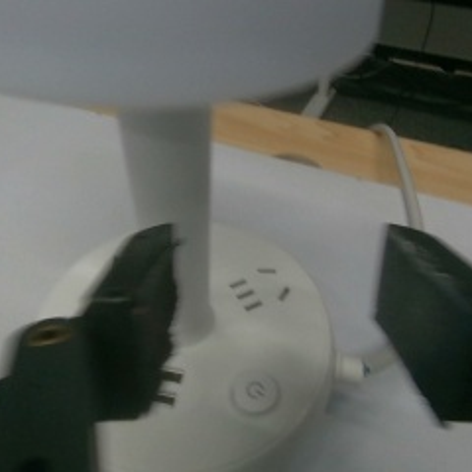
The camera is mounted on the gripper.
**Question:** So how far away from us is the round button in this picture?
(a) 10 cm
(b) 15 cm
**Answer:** b

